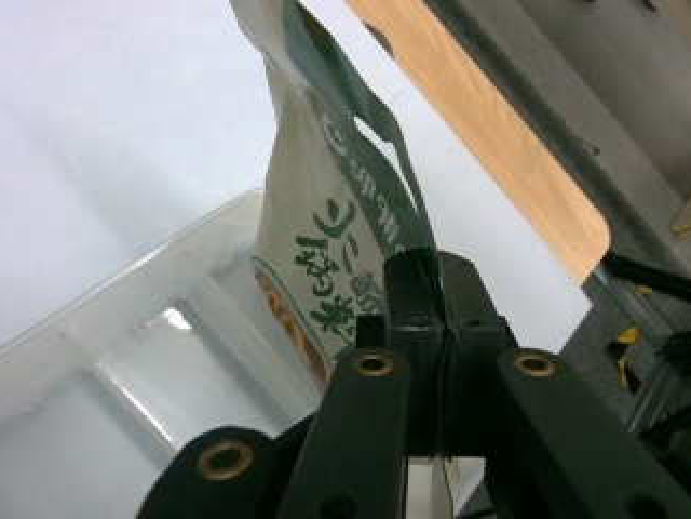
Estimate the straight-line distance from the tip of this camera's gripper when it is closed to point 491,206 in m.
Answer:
0.23

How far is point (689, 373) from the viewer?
3.539 feet

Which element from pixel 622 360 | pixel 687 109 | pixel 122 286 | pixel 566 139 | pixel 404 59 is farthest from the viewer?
pixel 687 109

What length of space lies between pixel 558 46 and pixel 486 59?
0.968 feet

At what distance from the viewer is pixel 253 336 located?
9.68 inches

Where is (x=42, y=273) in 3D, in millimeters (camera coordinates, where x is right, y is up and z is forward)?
(-139, -6, 226)

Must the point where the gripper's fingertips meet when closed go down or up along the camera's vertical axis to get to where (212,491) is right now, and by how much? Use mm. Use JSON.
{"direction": "down", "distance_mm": 17}

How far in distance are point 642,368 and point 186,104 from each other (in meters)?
1.21

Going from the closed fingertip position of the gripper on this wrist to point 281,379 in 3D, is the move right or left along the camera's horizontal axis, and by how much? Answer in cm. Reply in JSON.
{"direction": "left", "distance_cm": 5.0}

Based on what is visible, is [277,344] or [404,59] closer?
[277,344]

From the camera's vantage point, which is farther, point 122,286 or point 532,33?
point 532,33

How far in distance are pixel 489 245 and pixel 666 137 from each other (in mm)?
1477

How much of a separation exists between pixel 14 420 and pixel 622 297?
1243mm

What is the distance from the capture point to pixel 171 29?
0.28m

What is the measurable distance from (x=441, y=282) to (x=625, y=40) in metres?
1.82

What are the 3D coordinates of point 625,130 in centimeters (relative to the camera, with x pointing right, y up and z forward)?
(84.7, 39.0, 134.9)

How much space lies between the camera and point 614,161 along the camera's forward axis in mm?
1292

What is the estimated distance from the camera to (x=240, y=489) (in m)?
0.05

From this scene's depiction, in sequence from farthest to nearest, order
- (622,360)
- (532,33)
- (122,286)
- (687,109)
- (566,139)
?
(687,109) > (532,33) > (566,139) > (622,360) > (122,286)

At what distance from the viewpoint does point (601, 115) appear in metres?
1.33

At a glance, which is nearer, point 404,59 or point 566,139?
point 404,59

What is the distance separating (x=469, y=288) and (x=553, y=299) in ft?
0.85

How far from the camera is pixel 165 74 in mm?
275

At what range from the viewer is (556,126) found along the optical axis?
125.8cm

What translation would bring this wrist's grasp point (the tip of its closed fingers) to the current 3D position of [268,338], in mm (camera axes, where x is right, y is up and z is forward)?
(-57, -33, 136)

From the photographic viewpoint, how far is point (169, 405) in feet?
0.74

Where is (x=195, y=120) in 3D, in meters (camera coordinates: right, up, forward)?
(-0.084, 0.079, 0.272)
